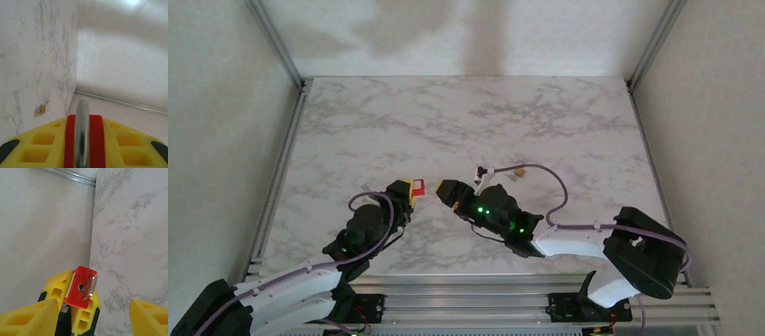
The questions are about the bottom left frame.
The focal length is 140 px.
farther from camera: point (38, 318) or the red padlock at pixel (81, 290)?
the red padlock at pixel (81, 290)
quick check: point (146, 308) or point (120, 294) closer to cam?
point (146, 308)
Let me know whether point (16, 182) is farther from the camera than 20 inches.
yes
Compute the norm of the vector from point (15, 193) to the red padlock at pixel (81, 290).
~25.4 inches
nearer the camera? point (125, 204) or point (15, 193)
point (125, 204)
What's the z-distance of point (72, 202) from the camera?
~27.8 inches
Report the point-to-point distance between point (125, 204) and point (38, 318).
~14.8 inches
How far is it from point (120, 294) over to point (72, 202)?
~21.0 inches
